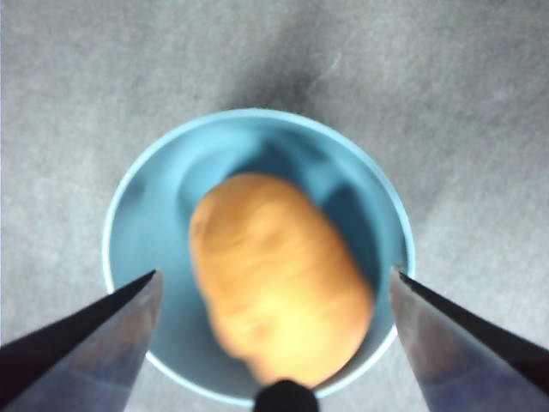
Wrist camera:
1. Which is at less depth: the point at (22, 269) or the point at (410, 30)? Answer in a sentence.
From the camera's viewpoint, the closer of the point at (22, 269) and the point at (410, 30) is the point at (410, 30).
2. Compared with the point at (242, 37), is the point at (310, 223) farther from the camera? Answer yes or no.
No
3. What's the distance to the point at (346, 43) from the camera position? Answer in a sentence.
Looking through the camera, the point at (346, 43) is about 18.7 cm away.
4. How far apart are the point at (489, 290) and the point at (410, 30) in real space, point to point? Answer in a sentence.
The 3D distance between the point at (489, 290) and the point at (410, 30) comes to 14.1 cm.
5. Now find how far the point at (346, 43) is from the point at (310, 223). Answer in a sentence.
The Euclidean distance from the point at (310, 223) to the point at (346, 43) measures 9.3 cm.
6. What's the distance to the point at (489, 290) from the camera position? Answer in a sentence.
The distance between the lens and the point at (489, 290) is 21.0 cm.
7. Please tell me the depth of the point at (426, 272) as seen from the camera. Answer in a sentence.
The depth of the point at (426, 272) is 20.9 cm.
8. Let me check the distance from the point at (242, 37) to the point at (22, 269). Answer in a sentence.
Between the point at (242, 37) and the point at (22, 269), the distance is 18.1 cm.
